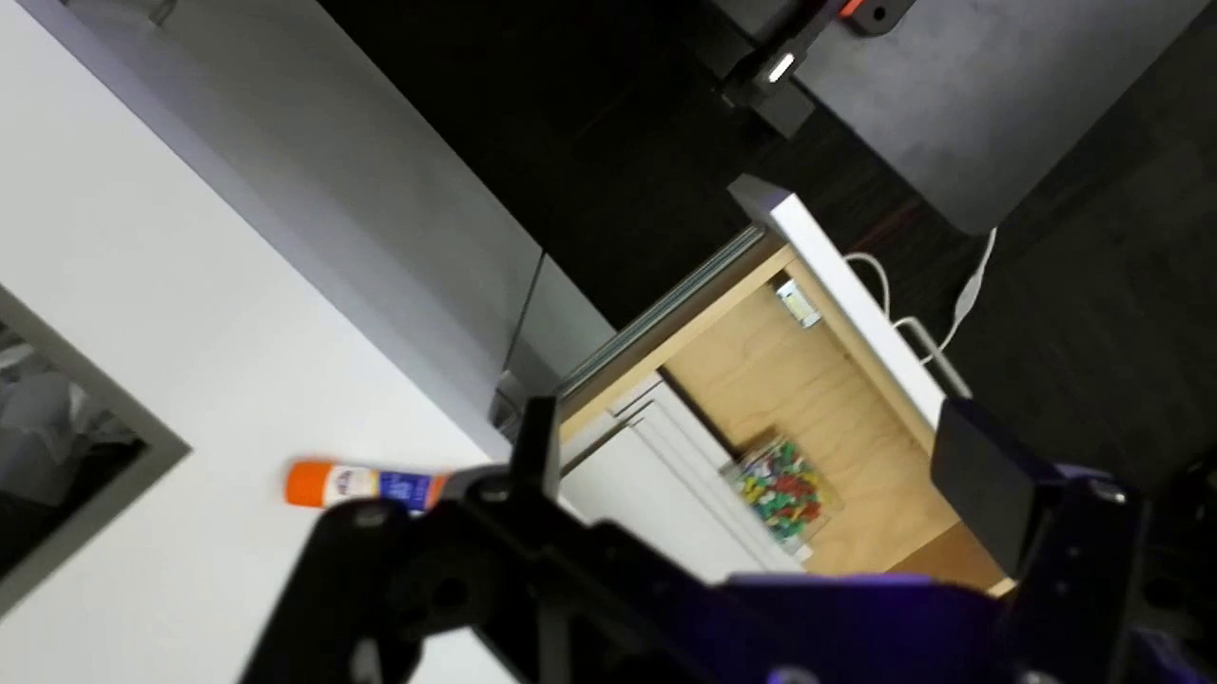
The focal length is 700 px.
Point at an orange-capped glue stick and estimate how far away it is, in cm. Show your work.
Location: (327, 483)
Edges: (286, 482), (441, 489)
Size in the image = sqrt((441 - 286)**2 + (489 - 482)**2) = 155 px
Actual size ~ 9.3 cm
Depth = focal length * actual size / size in the image = 700 * 9.3 / 155 = 42.0 cm
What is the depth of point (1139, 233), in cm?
126.8
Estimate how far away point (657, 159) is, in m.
1.202
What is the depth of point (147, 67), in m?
0.461
